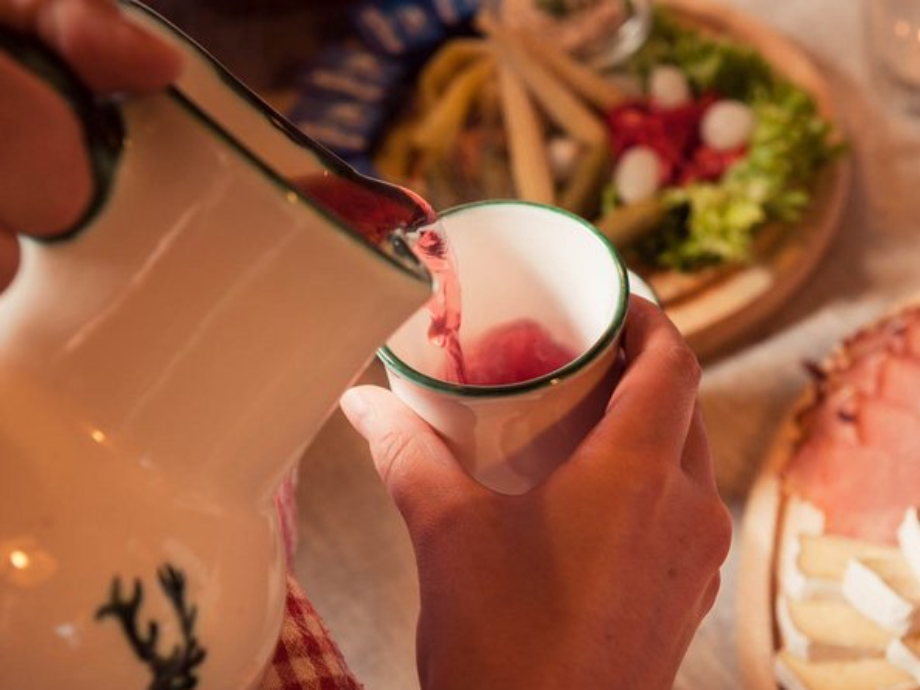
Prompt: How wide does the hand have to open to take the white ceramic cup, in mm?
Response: 85 millimetres

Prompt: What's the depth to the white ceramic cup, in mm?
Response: 532 millimetres

